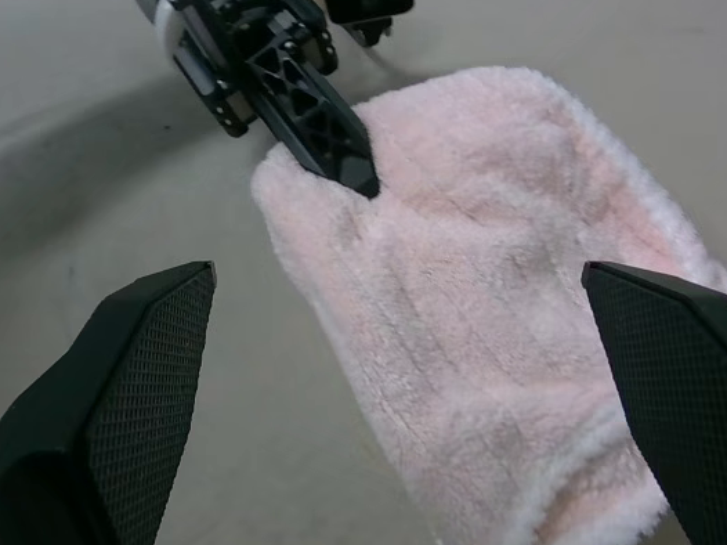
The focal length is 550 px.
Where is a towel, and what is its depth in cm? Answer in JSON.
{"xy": [488, 306], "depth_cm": 17.9}
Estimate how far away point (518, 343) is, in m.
0.174
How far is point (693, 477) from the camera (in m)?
0.070
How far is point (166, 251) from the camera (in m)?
0.252
